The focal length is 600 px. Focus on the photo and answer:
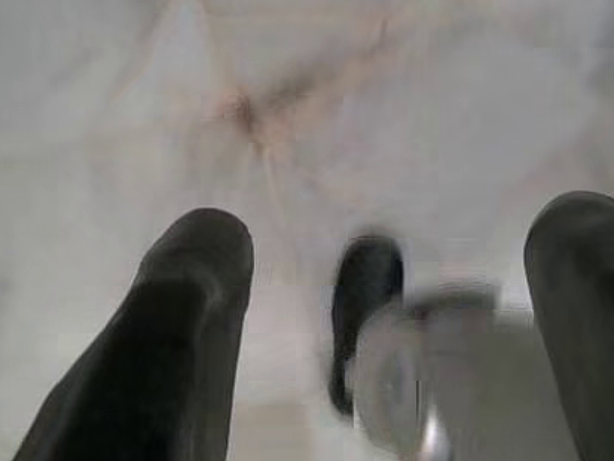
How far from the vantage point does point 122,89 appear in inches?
22.77

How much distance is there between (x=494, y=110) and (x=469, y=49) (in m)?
0.063

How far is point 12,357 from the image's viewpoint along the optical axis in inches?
24.70

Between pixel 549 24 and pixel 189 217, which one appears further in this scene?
pixel 549 24

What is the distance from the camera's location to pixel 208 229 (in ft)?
0.308

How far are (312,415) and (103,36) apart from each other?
42.7 centimetres

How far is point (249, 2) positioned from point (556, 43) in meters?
0.297

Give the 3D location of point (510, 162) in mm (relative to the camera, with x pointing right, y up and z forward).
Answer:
(199, 66, 567)

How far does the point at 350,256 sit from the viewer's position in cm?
58.6

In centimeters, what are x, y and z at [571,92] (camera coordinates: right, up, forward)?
(25.7, 13.3, 55.5)

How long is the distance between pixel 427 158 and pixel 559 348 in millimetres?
496

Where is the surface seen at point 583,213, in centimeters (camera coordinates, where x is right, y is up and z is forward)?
(4.3, 0.3, 9.0)

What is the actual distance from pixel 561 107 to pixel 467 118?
0.302 feet

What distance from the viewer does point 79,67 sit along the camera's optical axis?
22.73 inches

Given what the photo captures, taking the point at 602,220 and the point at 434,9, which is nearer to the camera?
the point at 602,220

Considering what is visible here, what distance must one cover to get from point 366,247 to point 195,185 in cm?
17.8

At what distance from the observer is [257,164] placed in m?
0.582

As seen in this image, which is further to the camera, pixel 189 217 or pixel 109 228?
pixel 109 228

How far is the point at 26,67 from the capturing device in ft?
1.905

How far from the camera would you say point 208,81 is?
0.573 metres

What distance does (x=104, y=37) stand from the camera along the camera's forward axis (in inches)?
22.51
